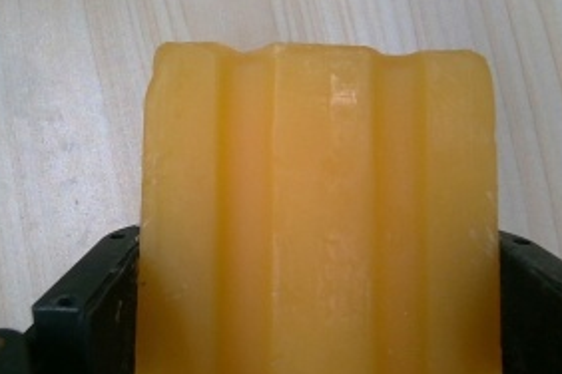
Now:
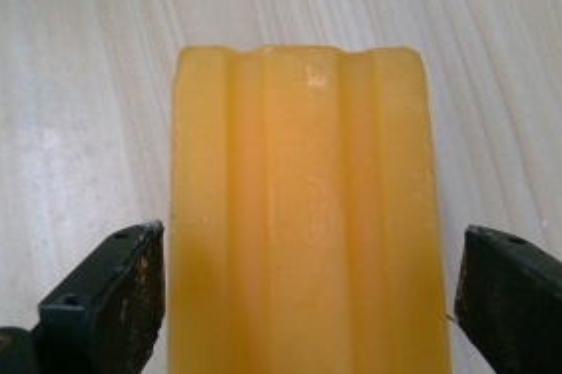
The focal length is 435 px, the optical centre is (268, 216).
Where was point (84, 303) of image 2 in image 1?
on the gripper
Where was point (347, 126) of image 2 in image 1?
[382, 159]
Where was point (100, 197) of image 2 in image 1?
[79, 202]
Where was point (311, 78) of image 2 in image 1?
[336, 90]
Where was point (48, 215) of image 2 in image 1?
[19, 222]
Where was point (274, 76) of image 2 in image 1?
[284, 85]
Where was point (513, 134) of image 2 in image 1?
out of view
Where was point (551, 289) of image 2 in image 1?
on the gripper
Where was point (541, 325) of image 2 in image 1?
on the gripper
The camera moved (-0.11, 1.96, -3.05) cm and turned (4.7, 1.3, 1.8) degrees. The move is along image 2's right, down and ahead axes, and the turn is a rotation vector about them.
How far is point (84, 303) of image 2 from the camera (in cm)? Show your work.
Match in image 1: it moves with the camera, so can't triangulate
Estimated depth: about 6.5 cm
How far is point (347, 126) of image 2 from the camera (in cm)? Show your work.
Match in image 1: (382, 159)
Lens distortion: small
Corrected for the turn = (382, 159) rotated by (-4.7, -1.3, -1.8) degrees = (369, 192)
Parallax in y = 192 - 126 = 66 px
Pixels from centre = 192 - 216 = -24 px
Depth = (focal length * move down - pixels from centre * move ahead) / parallax = (435 * 1.96 - (-24) * (-3.05)) / 66 = (852.6 - 73.2) / 66 = 779.4 / 66 = 11.8 cm
